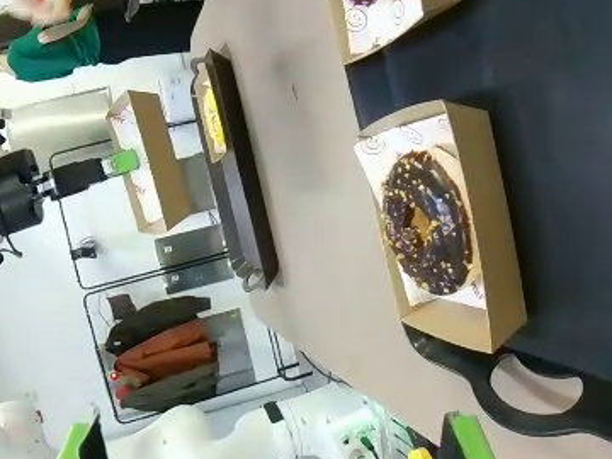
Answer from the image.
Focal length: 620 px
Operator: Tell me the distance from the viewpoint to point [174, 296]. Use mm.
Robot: 4262 millimetres or so.
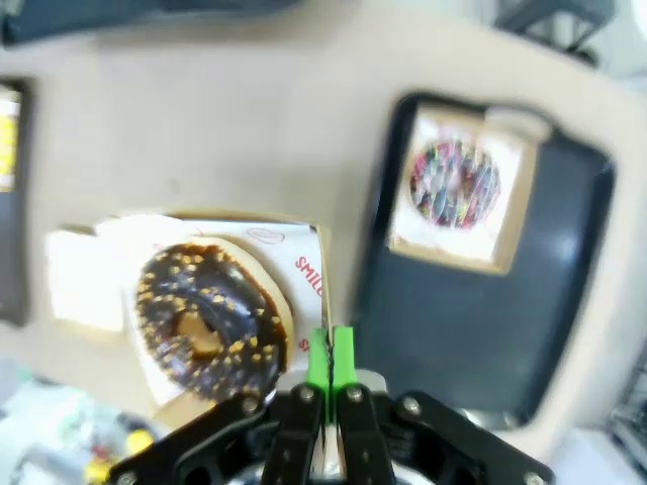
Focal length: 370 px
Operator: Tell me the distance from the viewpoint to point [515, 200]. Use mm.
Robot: 356 millimetres or so.
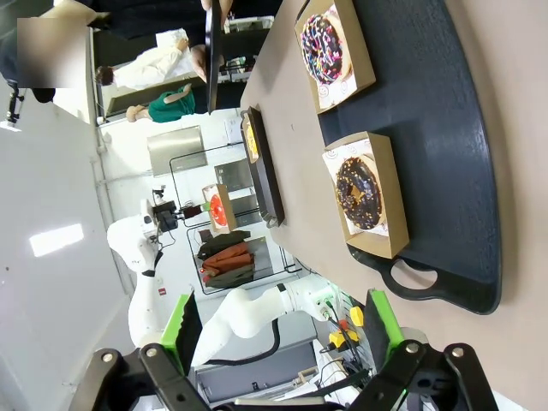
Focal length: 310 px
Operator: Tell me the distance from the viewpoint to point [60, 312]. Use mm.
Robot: 2139 millimetres or so.
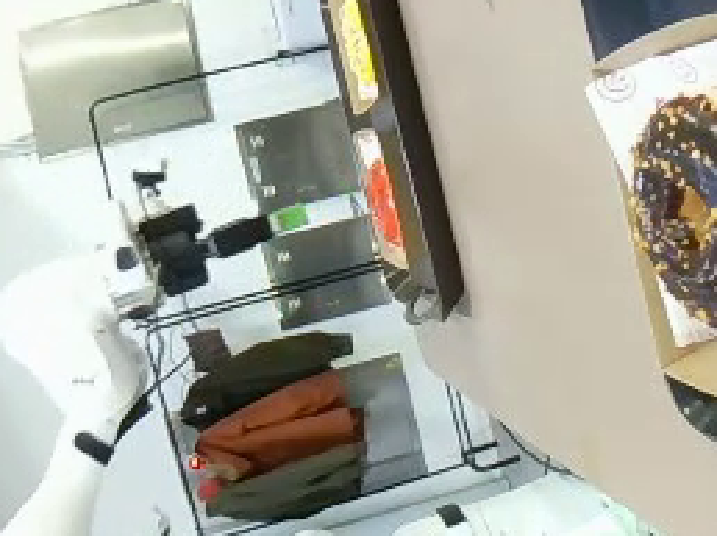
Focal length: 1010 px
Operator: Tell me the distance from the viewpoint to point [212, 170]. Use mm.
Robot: 4276 millimetres or so.
